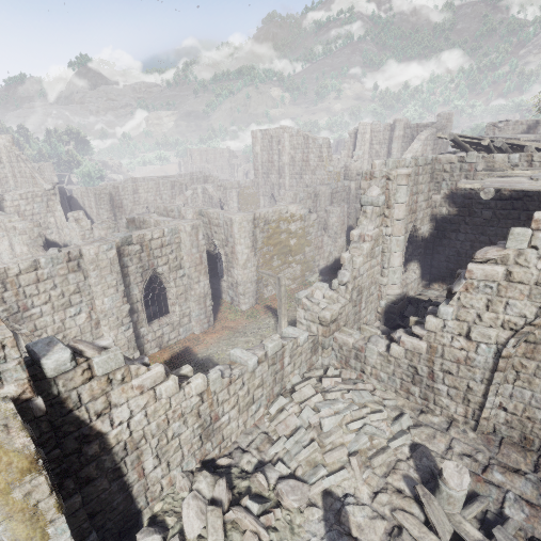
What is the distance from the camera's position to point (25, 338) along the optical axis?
516 inches

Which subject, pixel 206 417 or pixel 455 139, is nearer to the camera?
pixel 206 417

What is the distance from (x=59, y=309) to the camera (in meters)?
13.7

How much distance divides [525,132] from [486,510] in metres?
32.2

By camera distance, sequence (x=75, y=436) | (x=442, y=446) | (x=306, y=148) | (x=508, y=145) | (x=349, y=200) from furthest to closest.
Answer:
(x=306, y=148), (x=349, y=200), (x=508, y=145), (x=442, y=446), (x=75, y=436)

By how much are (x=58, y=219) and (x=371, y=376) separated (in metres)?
30.3

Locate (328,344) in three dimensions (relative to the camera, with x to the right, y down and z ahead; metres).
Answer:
(2.00, 2.62, 12.10)

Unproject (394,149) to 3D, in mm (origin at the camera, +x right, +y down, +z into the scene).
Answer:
(14560, -14247, 42205)

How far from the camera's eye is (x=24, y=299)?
1265cm

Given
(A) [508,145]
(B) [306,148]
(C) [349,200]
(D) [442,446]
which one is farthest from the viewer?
(B) [306,148]

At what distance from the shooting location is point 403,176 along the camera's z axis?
1357 centimetres

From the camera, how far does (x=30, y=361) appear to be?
5.56 metres

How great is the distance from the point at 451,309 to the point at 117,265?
1305cm

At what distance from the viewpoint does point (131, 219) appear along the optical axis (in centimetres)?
2036

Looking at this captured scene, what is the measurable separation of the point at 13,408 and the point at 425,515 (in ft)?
27.5

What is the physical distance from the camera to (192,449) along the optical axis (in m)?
8.29

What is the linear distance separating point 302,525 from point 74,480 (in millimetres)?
4879

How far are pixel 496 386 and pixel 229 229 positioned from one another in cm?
1545

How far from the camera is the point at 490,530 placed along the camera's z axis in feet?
23.6

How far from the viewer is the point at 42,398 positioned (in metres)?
5.07

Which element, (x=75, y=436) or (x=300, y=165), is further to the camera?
(x=300, y=165)

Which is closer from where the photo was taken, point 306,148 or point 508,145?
point 508,145

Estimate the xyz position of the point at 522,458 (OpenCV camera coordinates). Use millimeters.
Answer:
(6339, 4763, 8799)
